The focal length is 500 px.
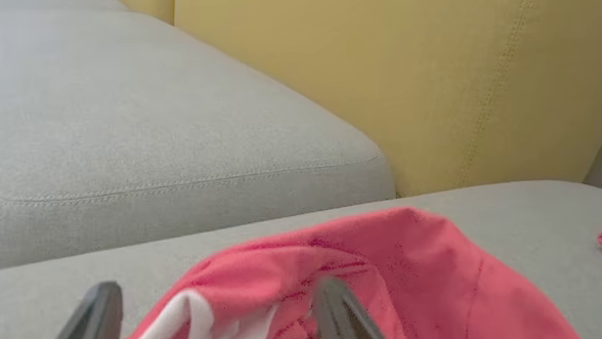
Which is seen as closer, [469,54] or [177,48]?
[469,54]

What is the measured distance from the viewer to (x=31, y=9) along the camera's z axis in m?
1.280

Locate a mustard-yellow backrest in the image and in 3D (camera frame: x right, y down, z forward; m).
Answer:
(419, 15), at (0.157, -0.206, 0.761)

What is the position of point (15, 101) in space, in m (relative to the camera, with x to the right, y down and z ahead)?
(-0.391, -0.098, 0.659)

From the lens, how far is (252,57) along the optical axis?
45.56 inches

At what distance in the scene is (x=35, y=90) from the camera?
0.695 metres

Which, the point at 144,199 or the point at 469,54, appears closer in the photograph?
the point at 144,199

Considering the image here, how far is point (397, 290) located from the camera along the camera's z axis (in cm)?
22.5

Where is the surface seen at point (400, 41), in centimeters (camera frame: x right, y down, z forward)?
(13.9, -18.0, 79.2)

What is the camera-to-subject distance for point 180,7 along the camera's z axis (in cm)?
151.7

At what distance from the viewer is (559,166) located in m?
0.815

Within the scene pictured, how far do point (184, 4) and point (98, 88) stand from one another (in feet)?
2.758

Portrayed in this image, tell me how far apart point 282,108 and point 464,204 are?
351 millimetres

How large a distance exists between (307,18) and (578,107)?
0.464m

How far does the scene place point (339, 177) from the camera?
0.680 m

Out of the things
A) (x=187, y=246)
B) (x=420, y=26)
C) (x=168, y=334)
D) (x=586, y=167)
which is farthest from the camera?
(x=586, y=167)

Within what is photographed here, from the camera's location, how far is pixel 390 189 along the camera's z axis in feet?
2.462

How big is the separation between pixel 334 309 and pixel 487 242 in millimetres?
365
